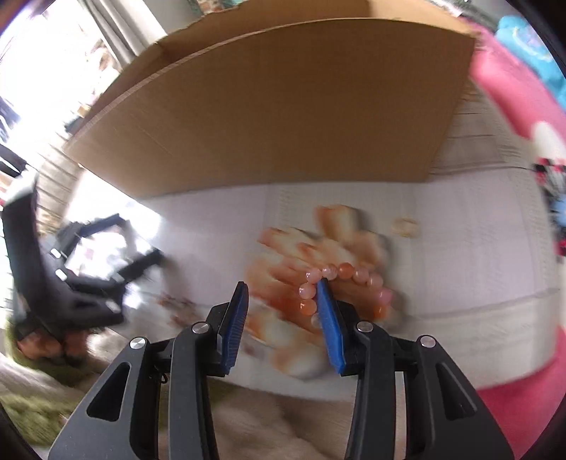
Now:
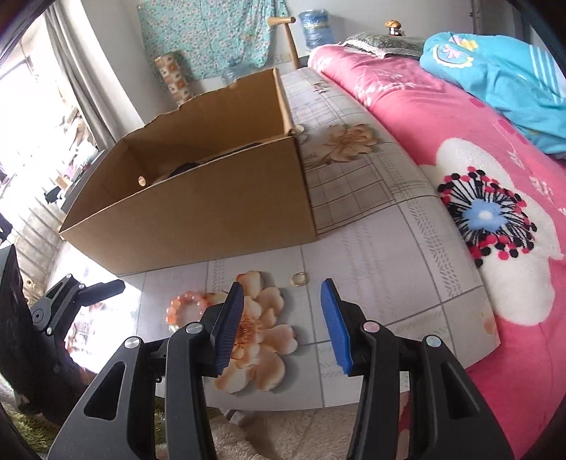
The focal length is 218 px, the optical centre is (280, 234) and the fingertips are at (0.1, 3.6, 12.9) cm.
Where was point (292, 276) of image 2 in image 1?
[395, 223]
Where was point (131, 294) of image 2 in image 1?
[157, 223]
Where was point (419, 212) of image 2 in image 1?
[524, 186]
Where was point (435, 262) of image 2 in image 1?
[537, 246]
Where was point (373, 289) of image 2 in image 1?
[485, 260]
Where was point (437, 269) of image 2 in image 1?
[538, 254]
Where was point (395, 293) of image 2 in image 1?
[505, 270]
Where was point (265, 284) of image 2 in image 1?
[361, 226]
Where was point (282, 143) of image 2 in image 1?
[452, 36]
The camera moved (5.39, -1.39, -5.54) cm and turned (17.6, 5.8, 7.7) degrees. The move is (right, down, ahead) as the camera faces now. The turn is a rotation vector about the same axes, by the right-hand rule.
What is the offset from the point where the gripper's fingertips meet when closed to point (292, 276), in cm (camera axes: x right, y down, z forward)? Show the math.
Match in image 1: (395, 223)
Lens distortion: too large to triangulate
Depth ~ 18.8 cm
Right of the camera = (x - centre x) * depth / focal length = (292 - 280) * 18.8 / 218 = 1.0 cm
Down from the camera = (y - centre y) * depth / focal length = (276 - 234) * 18.8 / 218 = 3.6 cm
Offset = (right, down, depth) - fingertips = (1.0, 3.6, 18.8) - (0.1, 3.6, 12.9) = (0.9, 0.0, 5.9) cm
Between the fingers? no
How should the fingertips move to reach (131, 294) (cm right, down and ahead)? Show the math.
Match in image 1: (157, 223)
Lens distortion: too large to triangulate
Depth ~ 22.5 cm
Right of the camera ~ -19.4 cm
Down from the camera ~ 7.8 cm
Offset = (right, down, depth) - fingertips = (-19.4, 7.8, 22.5) - (0.1, 3.6, 12.9) = (-19.5, 4.2, 9.6) cm
Between the fingers? no
